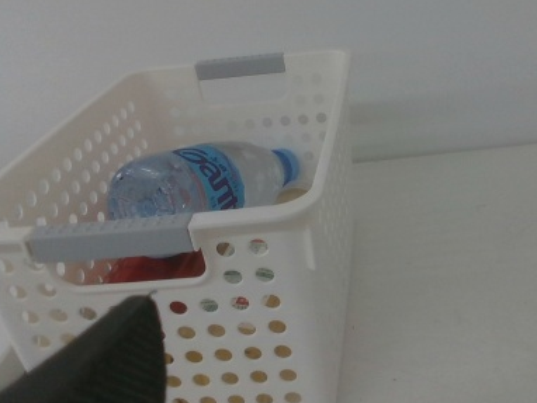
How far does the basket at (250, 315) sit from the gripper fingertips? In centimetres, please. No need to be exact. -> 19
